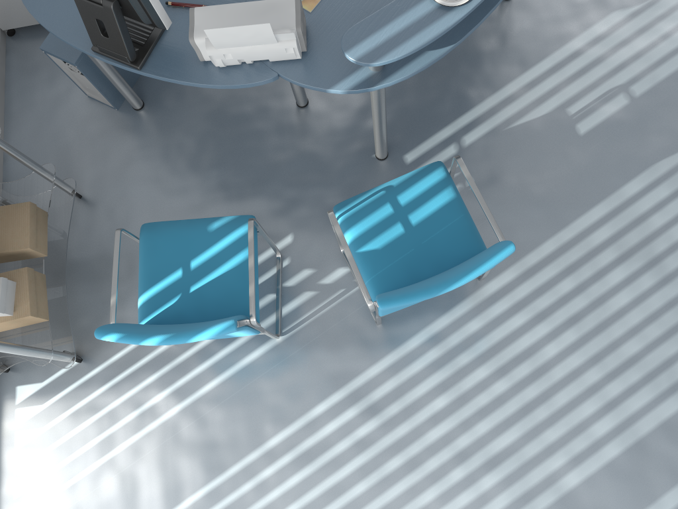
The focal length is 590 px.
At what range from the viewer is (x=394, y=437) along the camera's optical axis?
2.46 m

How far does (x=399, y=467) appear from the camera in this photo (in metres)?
2.43

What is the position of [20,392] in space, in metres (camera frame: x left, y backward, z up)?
(1.45, -2.67, -0.62)

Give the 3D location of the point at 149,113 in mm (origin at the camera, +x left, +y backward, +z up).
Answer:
(957, -2972, 715)

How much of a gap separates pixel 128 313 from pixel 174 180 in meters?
0.67

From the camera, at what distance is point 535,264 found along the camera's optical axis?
2592 millimetres

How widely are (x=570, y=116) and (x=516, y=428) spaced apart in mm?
1444

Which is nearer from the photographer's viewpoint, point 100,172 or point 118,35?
point 118,35

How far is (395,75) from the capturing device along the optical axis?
204cm

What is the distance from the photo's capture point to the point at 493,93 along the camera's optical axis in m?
2.82

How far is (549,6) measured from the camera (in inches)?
115

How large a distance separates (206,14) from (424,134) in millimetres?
1193

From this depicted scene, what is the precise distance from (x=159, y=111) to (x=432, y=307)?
65.8 inches

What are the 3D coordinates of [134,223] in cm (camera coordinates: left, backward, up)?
(98, -283, 15)

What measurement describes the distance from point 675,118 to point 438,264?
1420 millimetres

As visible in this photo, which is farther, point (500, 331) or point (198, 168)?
point (198, 168)

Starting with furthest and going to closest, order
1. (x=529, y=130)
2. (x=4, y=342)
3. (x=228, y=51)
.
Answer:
(x=529, y=130)
(x=4, y=342)
(x=228, y=51)

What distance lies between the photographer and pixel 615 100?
275cm

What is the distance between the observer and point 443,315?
8.44 feet

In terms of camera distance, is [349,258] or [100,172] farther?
[100,172]

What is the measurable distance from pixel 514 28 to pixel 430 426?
1949 mm

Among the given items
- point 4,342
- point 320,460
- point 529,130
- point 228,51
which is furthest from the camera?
point 529,130

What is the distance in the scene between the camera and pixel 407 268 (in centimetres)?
224
